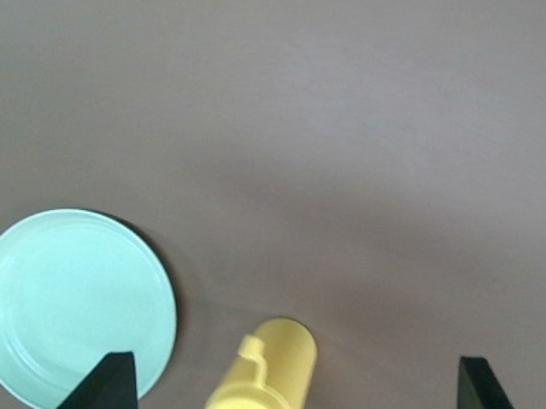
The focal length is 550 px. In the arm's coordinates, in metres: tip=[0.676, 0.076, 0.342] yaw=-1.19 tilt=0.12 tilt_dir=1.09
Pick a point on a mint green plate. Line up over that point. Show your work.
Mint green plate: at (71, 288)
Going straight down, the gripper lands at: (352, 225)
Offset right in the picture ~ -0.272 m
Offset up in the picture ~ -0.059 m
Picture right, in the arm's axes = (cos(yaw), sin(yaw)) = (cos(-1.19), sin(-1.19)) = (0.372, -0.928)
Picture up, in the arm's axes = (-sin(yaw), cos(yaw)) = (0.928, 0.372)
Move = offset right * picture right + offset up * picture up = -0.272 * (0.372, -0.928) + (-0.059) * (0.928, 0.372) = (-0.156, 0.230) m
Target = tip + move = (0.676, 0.076) + (-0.156, 0.230) = (0.520, 0.306) m
Length of the move = sqrt((-0.156)**2 + 0.230**2) = 0.278 m
Lined up before the move (within 0.02 m)? 0.278 >= 0.02, so no
